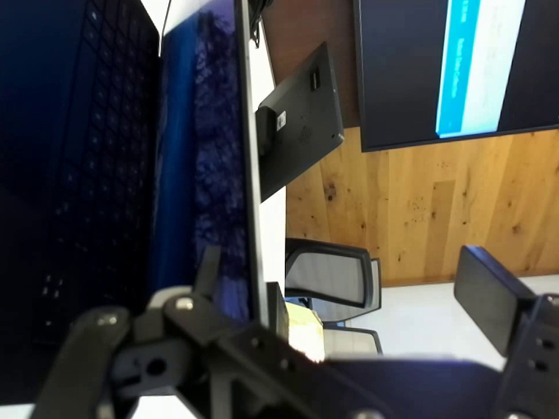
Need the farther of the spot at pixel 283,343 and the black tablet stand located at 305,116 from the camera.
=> black tablet stand located at 305,116
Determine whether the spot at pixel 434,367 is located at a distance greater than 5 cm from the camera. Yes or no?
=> Yes
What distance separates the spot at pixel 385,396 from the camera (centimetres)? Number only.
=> 8
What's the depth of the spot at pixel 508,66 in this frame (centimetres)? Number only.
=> 128
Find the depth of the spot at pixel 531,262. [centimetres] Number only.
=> 202
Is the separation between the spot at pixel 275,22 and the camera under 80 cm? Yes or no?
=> No
